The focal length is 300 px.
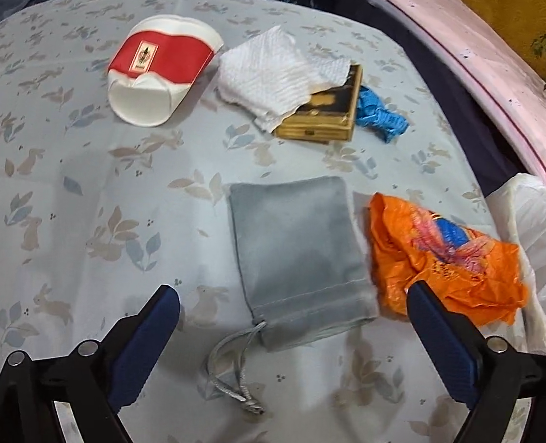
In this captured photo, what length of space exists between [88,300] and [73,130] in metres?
0.125

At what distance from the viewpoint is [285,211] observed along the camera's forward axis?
181 mm

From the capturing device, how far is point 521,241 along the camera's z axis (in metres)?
0.338

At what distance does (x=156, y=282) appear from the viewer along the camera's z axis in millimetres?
148

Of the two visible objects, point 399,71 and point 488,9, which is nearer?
point 399,71

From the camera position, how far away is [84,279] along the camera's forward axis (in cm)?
13.8

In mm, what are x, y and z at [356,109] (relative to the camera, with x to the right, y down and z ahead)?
(62, -83, 204)

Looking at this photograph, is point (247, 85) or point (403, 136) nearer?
point (247, 85)

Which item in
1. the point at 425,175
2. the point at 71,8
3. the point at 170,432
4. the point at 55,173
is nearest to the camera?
the point at 170,432

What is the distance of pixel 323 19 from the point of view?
342mm

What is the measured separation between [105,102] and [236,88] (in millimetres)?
108

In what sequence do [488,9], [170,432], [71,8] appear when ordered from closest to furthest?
[170,432] → [71,8] → [488,9]

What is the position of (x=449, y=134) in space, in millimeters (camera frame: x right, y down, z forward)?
(193, -93, 273)

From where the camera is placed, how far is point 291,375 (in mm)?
141

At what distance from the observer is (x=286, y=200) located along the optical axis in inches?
7.16

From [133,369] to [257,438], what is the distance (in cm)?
8.7

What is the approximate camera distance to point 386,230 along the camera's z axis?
0.175 m

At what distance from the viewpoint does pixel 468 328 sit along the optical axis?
0.073m

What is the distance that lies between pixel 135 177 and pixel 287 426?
168 millimetres

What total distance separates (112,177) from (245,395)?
0.149m

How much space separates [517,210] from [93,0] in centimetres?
68.4

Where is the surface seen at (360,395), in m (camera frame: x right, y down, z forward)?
(0.047, 0.099, 0.141)
